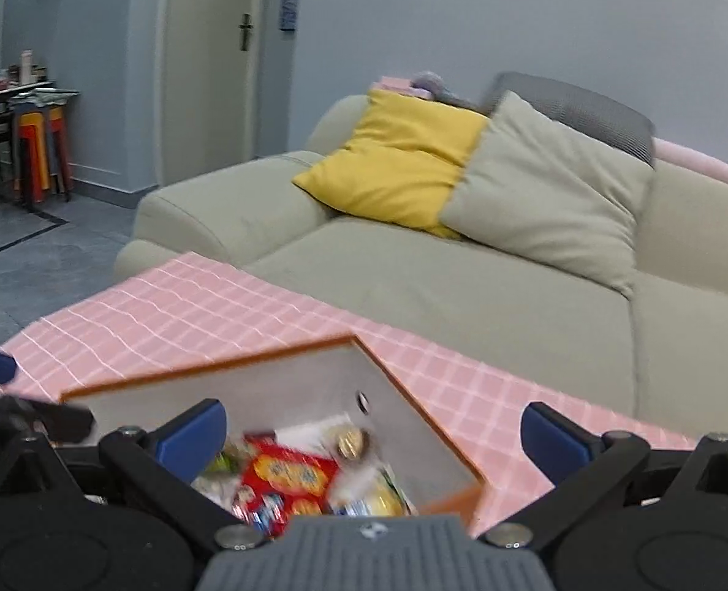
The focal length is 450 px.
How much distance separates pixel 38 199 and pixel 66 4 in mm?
1203

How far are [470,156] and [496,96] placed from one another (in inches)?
11.72

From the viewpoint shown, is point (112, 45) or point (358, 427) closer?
point (358, 427)

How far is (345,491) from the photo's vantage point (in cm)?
41.2

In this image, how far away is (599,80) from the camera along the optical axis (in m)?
1.120

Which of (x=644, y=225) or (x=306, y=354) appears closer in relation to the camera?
(x=306, y=354)

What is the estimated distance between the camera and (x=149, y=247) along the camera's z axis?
0.893 m

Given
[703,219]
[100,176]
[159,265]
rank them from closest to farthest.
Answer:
[159,265], [703,219], [100,176]

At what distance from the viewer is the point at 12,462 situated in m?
0.066

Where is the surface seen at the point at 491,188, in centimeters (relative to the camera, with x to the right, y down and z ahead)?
(27.2, -23.0, 93.8)

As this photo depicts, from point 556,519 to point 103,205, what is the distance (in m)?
2.663

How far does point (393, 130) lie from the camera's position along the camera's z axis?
44.50 inches

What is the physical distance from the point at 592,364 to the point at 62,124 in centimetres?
274.3

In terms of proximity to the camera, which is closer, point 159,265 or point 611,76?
point 159,265

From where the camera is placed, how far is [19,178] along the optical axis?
2.053 meters

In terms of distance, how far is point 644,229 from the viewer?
1004 mm

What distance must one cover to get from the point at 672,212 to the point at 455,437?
0.929m

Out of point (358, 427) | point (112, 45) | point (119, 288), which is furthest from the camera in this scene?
point (112, 45)

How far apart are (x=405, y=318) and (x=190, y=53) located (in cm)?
232.1

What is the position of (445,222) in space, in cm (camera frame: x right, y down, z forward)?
(17.6, -15.9, 97.2)

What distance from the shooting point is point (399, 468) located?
0.415 meters

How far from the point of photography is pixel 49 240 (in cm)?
179.9

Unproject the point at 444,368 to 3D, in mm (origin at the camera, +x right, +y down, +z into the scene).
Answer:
(107, 98, 603)
